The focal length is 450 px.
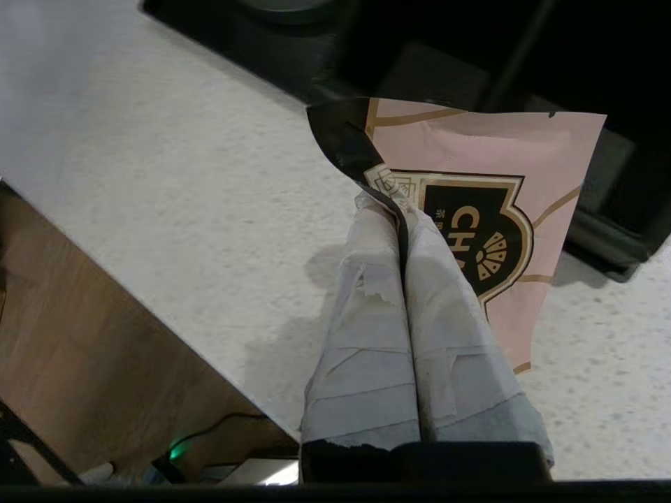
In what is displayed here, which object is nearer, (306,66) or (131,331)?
(306,66)

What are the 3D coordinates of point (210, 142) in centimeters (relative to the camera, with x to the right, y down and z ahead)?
(-8.3, -7.3, 30.6)

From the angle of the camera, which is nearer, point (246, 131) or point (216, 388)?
point (246, 131)

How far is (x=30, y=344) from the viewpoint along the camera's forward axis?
167.5 cm

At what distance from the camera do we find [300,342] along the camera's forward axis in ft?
0.88

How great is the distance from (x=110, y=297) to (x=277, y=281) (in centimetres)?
139.7

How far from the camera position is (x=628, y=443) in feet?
0.66

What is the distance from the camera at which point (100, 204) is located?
13.35 inches

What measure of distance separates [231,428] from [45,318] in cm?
87.3

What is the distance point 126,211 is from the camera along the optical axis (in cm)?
32.9

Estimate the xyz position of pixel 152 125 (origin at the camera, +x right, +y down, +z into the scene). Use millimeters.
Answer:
(-129, -90, 327)

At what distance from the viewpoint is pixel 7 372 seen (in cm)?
173.9

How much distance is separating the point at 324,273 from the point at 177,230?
0.368ft

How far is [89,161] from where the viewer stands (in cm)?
34.7

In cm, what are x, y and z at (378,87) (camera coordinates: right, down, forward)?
(2.5, -9.2, 25.4)

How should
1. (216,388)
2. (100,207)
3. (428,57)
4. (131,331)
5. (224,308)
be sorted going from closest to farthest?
(428,57), (224,308), (100,207), (216,388), (131,331)

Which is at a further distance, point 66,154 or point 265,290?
point 66,154

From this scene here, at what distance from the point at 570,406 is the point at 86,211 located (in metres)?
0.34

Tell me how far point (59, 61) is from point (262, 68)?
7.73 inches

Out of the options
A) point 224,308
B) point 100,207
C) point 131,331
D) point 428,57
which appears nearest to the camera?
point 428,57

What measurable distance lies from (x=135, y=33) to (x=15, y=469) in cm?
37.5

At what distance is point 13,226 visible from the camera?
169.2 centimetres

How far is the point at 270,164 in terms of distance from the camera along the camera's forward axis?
0.29 meters
